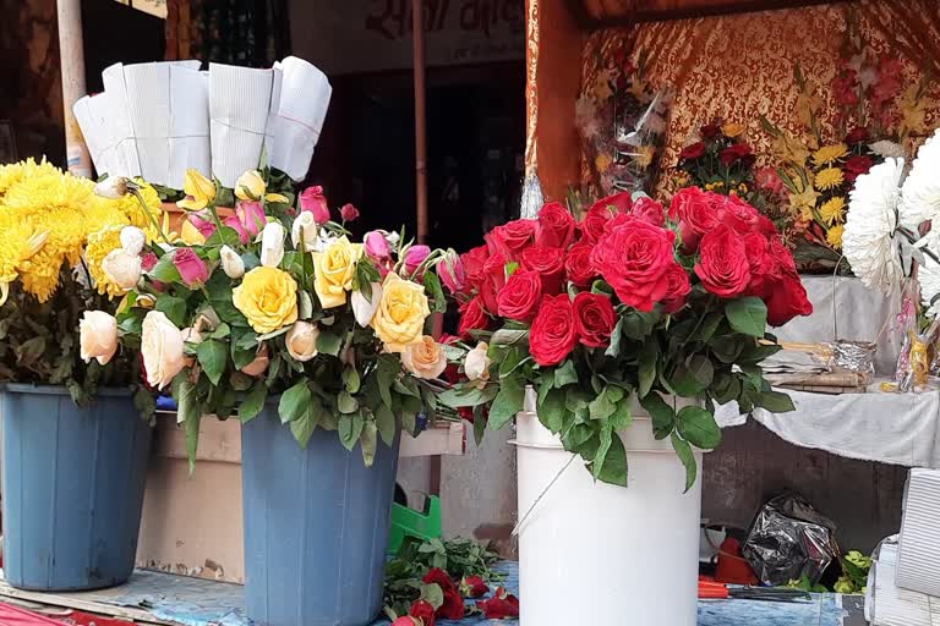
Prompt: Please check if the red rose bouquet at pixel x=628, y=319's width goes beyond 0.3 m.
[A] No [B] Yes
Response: [B]

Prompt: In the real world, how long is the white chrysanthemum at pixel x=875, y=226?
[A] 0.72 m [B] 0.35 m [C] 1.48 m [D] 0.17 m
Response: [D]

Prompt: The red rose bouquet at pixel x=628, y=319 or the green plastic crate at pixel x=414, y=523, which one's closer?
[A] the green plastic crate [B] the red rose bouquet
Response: [B]

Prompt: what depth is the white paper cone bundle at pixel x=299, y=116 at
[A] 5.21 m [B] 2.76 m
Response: [B]

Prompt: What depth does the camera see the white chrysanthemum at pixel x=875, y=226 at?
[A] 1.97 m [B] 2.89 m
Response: [A]

